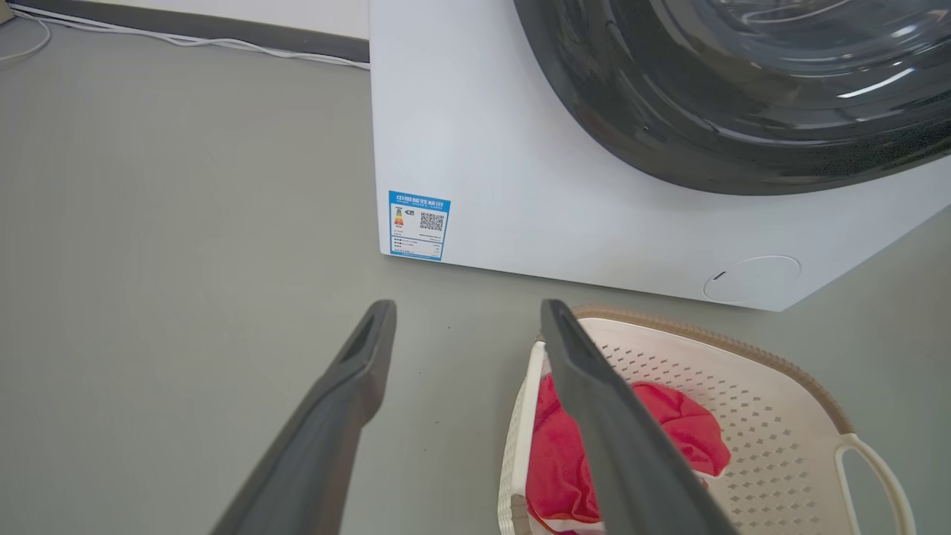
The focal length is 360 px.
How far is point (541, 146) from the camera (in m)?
0.314
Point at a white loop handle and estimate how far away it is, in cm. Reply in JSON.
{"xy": [853, 444], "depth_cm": 27.8}
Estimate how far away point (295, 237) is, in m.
0.491
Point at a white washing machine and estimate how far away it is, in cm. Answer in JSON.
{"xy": [669, 147], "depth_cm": 28.0}
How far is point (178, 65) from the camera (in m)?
0.699
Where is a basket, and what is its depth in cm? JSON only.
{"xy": [781, 489], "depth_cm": 31.9}
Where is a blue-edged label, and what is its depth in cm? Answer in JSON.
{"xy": [417, 212], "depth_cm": 39.5}
